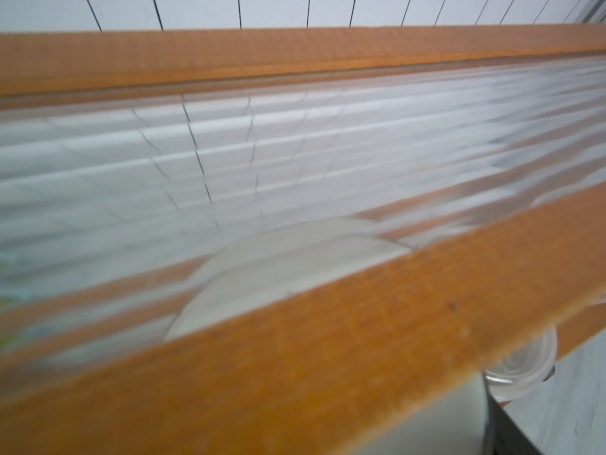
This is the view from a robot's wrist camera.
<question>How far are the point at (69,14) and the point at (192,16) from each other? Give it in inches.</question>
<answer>3.9 inches</answer>
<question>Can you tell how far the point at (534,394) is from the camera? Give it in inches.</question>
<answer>12.3 inches</answer>
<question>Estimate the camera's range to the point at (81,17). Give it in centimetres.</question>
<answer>22.6 centimetres</answer>
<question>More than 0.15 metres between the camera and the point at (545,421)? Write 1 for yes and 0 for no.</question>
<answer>1</answer>
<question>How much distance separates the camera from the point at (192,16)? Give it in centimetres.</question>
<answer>25.3 centimetres</answer>
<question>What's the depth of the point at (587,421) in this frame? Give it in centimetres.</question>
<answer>30.5 centimetres</answer>
